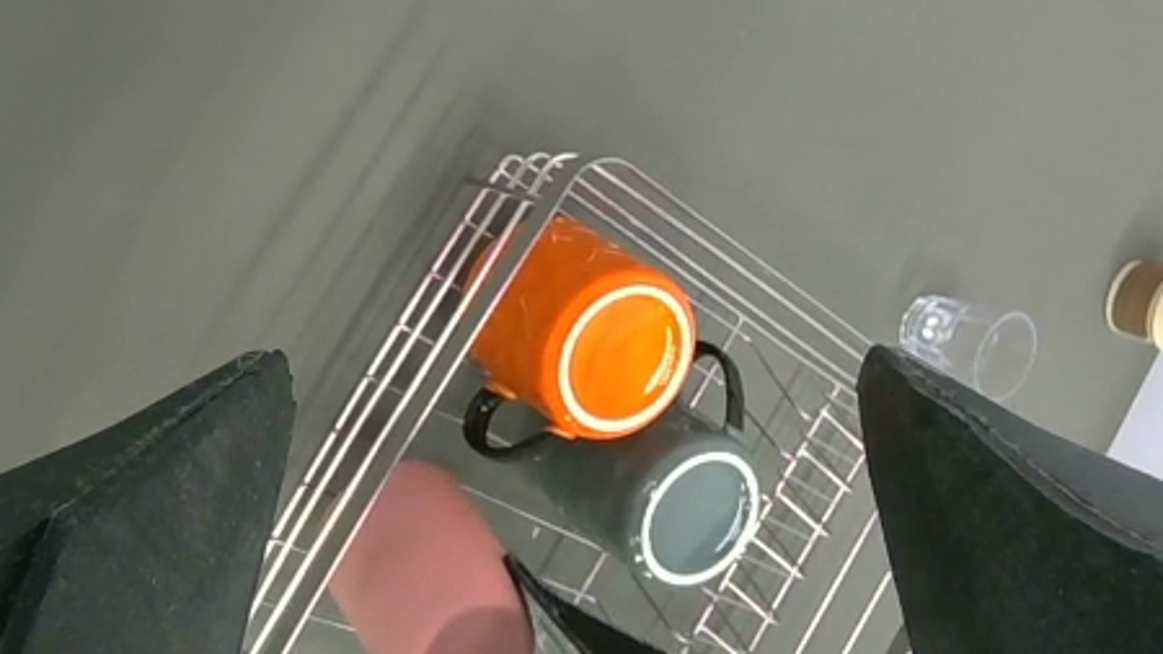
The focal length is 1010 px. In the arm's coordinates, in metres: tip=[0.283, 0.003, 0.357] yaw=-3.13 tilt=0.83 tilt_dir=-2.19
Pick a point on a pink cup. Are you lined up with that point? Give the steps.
Pink cup: at (425, 588)
Going straight down, the gripper lands at: (147, 132)
Gap right in the image ~ 0.064 m
Gap up in the image ~ -0.172 m
Image right, in the arm's axes = (cos(yaw), sin(yaw)) = (cos(-3.13), sin(-3.13)) = (-1.000, -0.012)
Image up, in the arm's axes = (-sin(yaw), cos(yaw)) = (0.012, -1.000)
Move = gap right * image right + gap up * image up = 0.064 * (-1.000, -0.012) + (-0.172) * (0.012, -1.000) = (-0.066, 0.171) m
Target = tip + move = (0.283, 0.003) + (-0.066, 0.171) = (0.217, 0.174) m
Length of the move = sqrt((-0.066)**2 + 0.171**2) = 0.183 m
Lined up (within 0.02 m)? 0.183 >= 0.02, so no
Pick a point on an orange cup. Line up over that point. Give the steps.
Orange cup: at (590, 332)
Going straight down, the gripper lands at: (147, 132)
Gap right in the image ~ 0.154 m
Gap up in the image ~ -0.087 m
Image right, in the arm's axes = (cos(yaw), sin(yaw)) = (cos(-3.13), sin(-3.13)) = (-1.000, -0.012)
Image up, in the arm's axes = (-sin(yaw), cos(yaw)) = (0.012, -1.000)
Move = gap right * image right + gap up * image up = 0.154 * (-1.000, -0.012) + (-0.087) * (0.012, -1.000) = (-0.155, 0.085) m
Target = tip + move = (0.283, 0.003) + (-0.155, 0.085) = (0.128, 0.088) m
Length of the move = sqrt((-0.155)**2 + 0.085**2) = 0.177 m
Lined up to begin with (within 0.02 m)? 0.177 >= 0.02, so no
